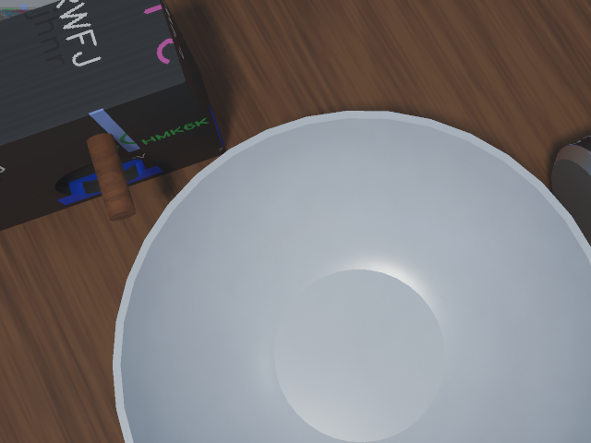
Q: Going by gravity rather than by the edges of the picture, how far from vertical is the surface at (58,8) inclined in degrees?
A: 90
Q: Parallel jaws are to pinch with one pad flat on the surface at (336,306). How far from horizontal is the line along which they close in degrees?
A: 90
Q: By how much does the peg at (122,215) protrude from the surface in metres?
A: 0.03
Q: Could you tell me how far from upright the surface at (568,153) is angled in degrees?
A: 13
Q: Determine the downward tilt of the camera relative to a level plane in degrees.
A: 79
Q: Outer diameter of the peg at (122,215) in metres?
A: 0.01
